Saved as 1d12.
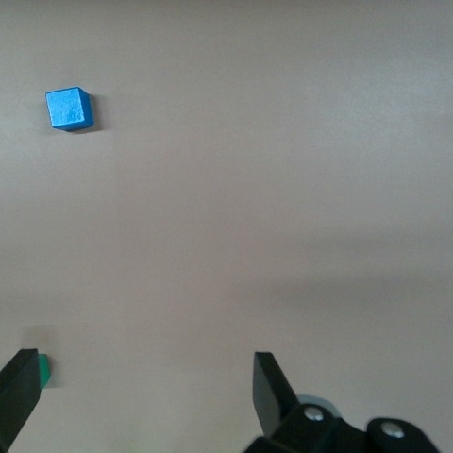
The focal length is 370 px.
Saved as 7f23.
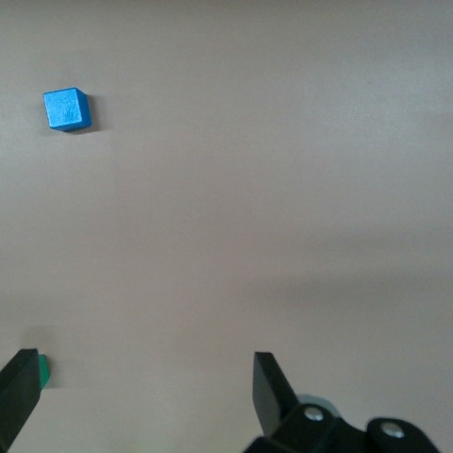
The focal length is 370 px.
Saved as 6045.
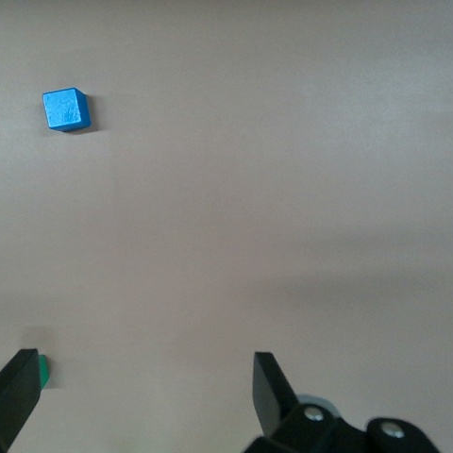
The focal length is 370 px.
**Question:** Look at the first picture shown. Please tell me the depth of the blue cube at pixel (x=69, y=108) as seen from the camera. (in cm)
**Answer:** 50.6 cm

